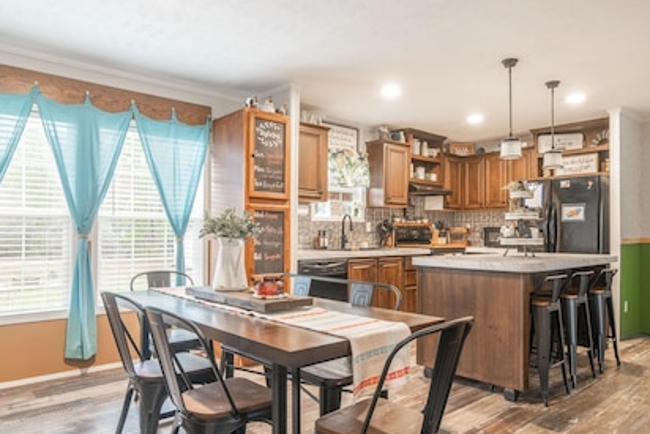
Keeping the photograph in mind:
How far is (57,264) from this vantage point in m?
3.82

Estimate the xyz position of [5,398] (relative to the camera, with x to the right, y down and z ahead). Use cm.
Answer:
(-222, 127, 332)

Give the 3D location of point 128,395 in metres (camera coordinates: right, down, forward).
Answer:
(-1.03, 0.94, 2.49)

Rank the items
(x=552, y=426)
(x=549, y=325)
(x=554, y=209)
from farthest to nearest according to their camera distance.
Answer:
(x=554, y=209) > (x=549, y=325) > (x=552, y=426)

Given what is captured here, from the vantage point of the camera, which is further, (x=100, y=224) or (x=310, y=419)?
(x=100, y=224)

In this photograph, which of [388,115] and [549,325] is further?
[388,115]

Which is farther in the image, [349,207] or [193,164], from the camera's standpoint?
[349,207]

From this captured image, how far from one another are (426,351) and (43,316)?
303 centimetres

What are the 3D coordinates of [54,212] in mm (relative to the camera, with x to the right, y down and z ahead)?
(-2156, -35, 3815)

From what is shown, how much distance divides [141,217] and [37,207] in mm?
792

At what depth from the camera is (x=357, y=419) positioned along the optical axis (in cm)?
176

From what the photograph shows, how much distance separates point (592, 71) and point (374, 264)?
2.80 metres

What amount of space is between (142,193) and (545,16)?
3461 millimetres

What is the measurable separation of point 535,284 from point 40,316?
3.80 m

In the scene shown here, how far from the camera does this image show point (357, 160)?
5.84 m

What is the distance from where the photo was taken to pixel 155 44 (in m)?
3.53

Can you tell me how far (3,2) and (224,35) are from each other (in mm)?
1303

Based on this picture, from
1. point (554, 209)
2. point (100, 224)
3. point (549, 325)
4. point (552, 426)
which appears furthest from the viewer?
point (554, 209)

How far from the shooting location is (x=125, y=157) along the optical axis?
13.6ft

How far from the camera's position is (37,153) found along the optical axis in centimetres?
375

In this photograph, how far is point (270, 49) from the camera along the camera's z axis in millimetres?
3570

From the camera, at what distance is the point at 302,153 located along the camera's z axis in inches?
190

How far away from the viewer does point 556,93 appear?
449 centimetres
